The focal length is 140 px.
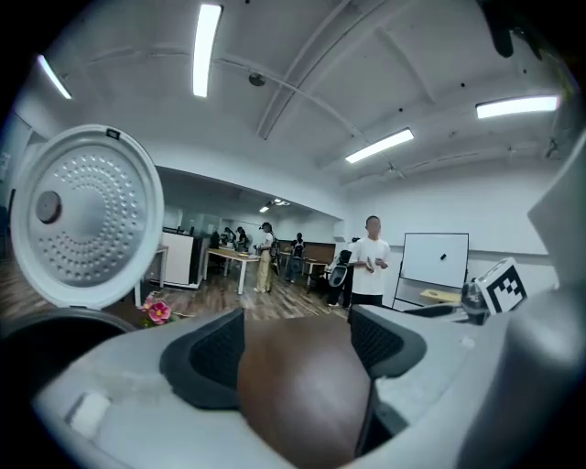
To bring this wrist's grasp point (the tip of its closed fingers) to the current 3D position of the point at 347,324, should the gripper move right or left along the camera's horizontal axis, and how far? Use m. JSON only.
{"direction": "right", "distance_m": 0.246}

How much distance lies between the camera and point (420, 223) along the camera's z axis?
222.2 cm

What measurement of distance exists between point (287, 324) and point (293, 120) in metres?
3.05

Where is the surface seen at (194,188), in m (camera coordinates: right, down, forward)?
(-3.769, -1.848, 4.177)

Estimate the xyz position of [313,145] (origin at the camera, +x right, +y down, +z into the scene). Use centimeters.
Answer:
(34.4, -210.1, 273.8)

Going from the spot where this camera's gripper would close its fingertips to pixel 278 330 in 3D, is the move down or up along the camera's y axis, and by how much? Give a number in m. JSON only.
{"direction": "down", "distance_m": 0.327}

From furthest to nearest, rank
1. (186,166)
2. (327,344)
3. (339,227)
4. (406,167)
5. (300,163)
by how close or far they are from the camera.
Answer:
(339,227) > (300,163) > (406,167) > (186,166) > (327,344)

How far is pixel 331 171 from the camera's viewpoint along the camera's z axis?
11.561 ft

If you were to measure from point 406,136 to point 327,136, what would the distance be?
154.9 centimetres

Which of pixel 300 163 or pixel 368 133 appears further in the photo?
pixel 300 163

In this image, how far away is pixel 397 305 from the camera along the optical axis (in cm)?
226.0

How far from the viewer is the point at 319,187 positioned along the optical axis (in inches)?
133.89

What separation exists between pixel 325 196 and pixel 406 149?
6.995 feet

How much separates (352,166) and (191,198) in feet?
17.41

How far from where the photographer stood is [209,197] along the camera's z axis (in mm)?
4475

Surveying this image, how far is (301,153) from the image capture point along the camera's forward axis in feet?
10.14

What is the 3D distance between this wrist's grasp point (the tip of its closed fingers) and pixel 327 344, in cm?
50.7

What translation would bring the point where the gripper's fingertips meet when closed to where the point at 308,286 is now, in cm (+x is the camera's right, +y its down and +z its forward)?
(27.1, 128.7, 367.1)

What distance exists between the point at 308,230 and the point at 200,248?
3.97 metres

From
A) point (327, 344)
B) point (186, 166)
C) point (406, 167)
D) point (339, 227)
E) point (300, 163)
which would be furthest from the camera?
point (339, 227)

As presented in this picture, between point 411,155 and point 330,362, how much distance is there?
328.7 cm

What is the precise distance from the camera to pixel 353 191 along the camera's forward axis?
3836 mm

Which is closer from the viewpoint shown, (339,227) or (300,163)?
(300,163)

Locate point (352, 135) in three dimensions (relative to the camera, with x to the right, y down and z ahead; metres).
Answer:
(1.053, -2.002, 2.192)

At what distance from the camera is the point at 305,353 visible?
0.40 m

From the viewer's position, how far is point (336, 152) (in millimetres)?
2762

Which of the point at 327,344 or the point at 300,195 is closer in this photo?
the point at 327,344
